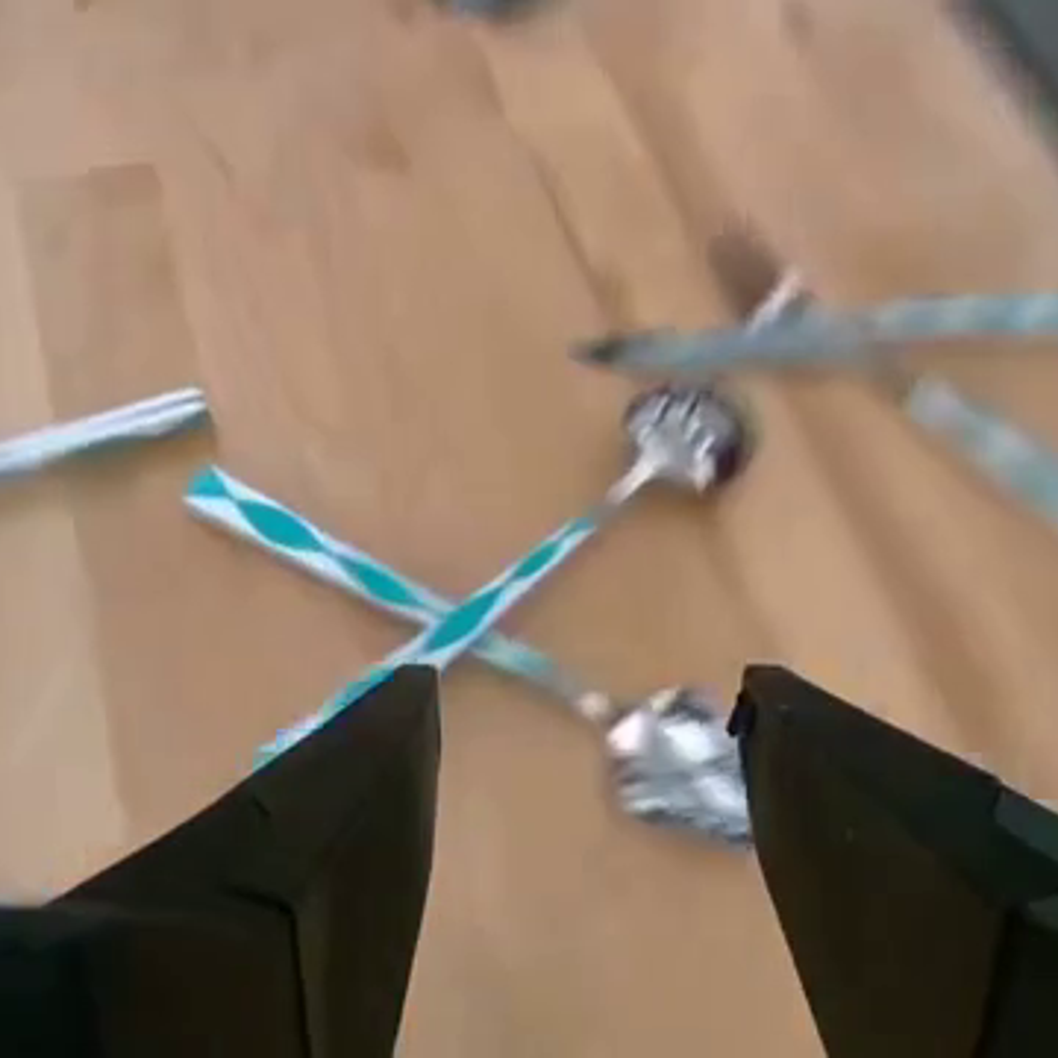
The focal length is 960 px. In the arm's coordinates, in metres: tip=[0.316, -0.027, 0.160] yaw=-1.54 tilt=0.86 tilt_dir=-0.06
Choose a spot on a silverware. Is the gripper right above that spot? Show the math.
Silverware: at (456, 601)
Going straight down, the gripper lands at: (498, 906)
Gap right in the image ≈ -0.014 m
Gap up in the image ≈ 0.086 m
Image right, in the arm's axes = (cos(yaw), sin(yaw)) = (cos(-1.54), sin(-1.54)) = (0.031, -1.000)
Image up, in the arm's axes = (-sin(yaw), cos(yaw)) = (1.000, 0.031)
Move = gap right · image right + gap up · image up = -0.014 · (0.031, -1.000) + 0.086 · (1.000, 0.031) = (0.086, 0.017) m
New position = tip + move = (0.316, -0.027) + (0.086, 0.017) = (0.402, -0.010) m
Length of the move = √(0.086² + 0.017²) = 0.088 m
Lined up (within 0.02 m)? 0.088 ≥ 0.02, so no
